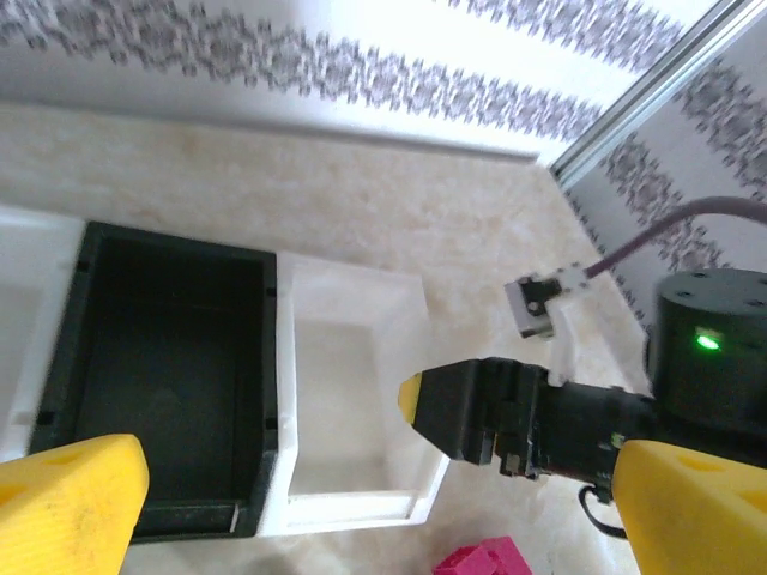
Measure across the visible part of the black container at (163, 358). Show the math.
Physical span ≈ 17.7 cm
Edge pixels: (137, 540), (190, 241)
Apparent span = √((190 − 137)² + (540 − 241)²) = 304 px
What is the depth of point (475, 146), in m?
0.69
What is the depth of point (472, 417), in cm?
26.2
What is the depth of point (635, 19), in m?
0.57
